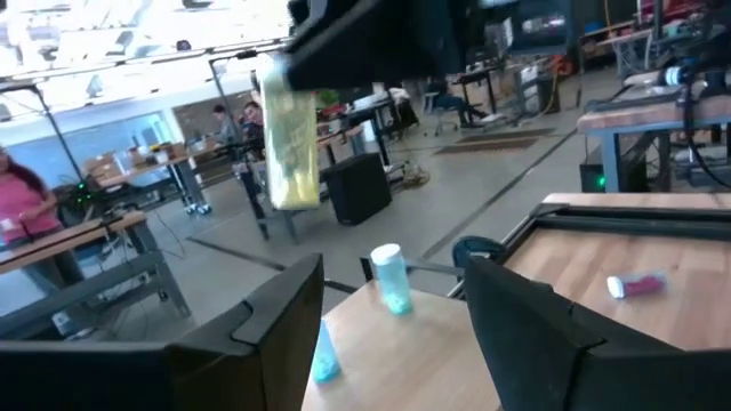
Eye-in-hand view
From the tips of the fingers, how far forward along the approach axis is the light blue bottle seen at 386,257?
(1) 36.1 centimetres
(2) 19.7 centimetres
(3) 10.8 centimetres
(2)
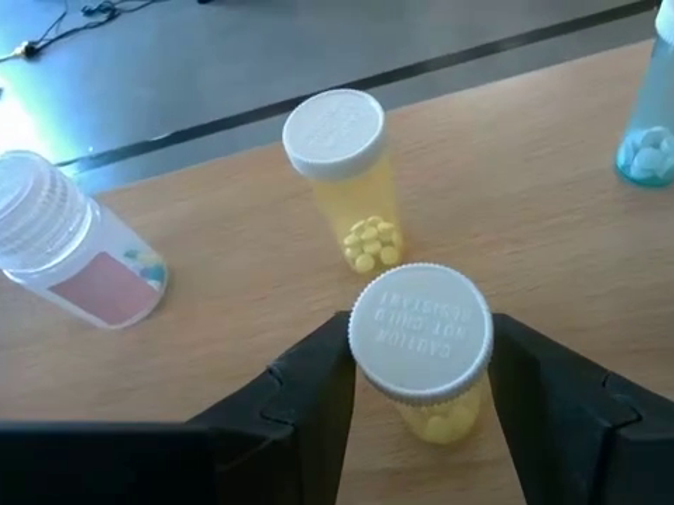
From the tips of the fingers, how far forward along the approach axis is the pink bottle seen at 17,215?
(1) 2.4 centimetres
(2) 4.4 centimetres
(1)
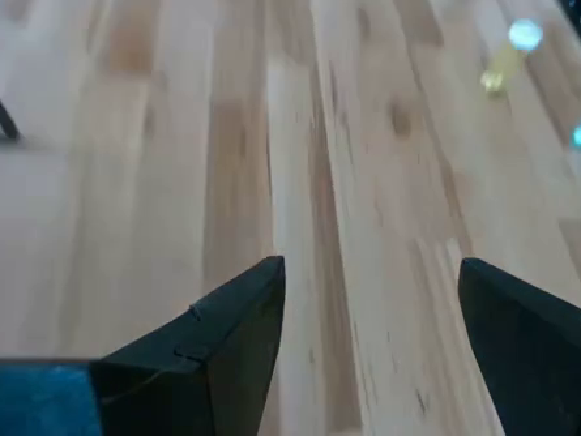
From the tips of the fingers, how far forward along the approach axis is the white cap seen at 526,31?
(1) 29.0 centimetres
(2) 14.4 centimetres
(1)
